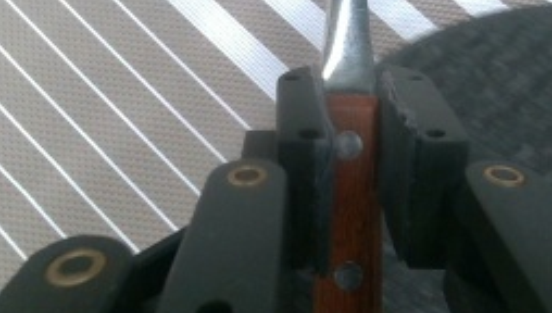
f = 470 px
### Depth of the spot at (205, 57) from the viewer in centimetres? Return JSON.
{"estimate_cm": 15.5}

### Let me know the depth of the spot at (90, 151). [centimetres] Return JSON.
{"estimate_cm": 15.2}

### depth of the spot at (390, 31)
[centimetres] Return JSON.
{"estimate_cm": 15.2}

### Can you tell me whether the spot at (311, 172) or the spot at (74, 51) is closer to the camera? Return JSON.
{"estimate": "spot at (311, 172)"}

